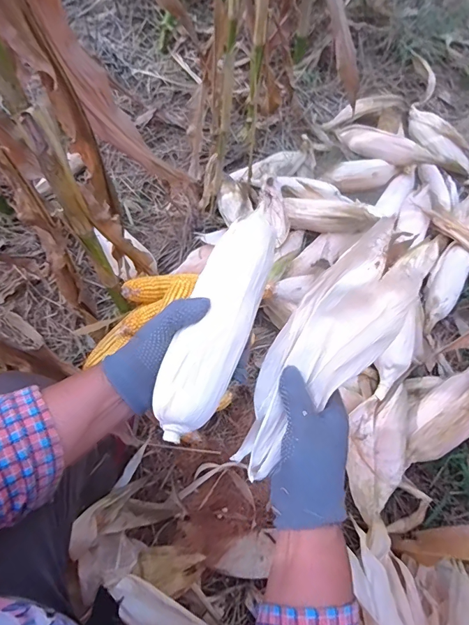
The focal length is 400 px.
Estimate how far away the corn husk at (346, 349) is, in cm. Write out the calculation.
Opposite edges: (439, 240), (232, 460)
Actual size ≈ 26.2 cm
Size in the image = √((439 − 232)² + (460 − 240)²) = 302 px
Distance = focal length × actual size ÷ size in the image = 400 × 26.2 ÷ 302 = 34.7 cm
